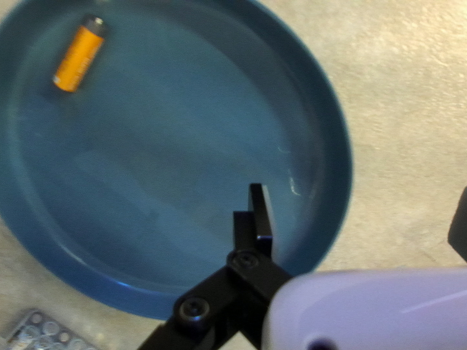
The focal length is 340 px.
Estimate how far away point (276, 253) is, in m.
0.262
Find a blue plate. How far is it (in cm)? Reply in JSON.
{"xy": [121, 162], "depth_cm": 24.5}
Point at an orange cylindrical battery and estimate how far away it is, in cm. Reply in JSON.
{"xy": [88, 39], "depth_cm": 20.3}
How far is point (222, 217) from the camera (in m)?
0.256
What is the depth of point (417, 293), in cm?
7.5
